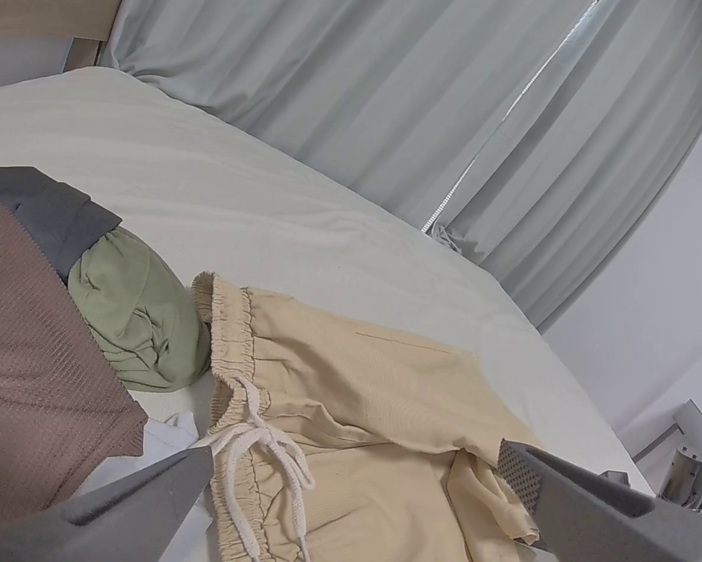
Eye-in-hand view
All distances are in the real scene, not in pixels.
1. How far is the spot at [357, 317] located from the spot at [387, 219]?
In the real scene, the spot at [357, 317] and the spot at [387, 219] are separated by 748 millimetres, point to point.
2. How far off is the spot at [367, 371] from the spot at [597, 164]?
The real-world distance between the spot at [597, 164] and the spot at [367, 371] is approximately 1817 millimetres.
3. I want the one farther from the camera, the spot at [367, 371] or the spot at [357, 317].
Comparing how far the spot at [367, 371] and the spot at [357, 317] are from the camera, the farther is the spot at [357, 317].
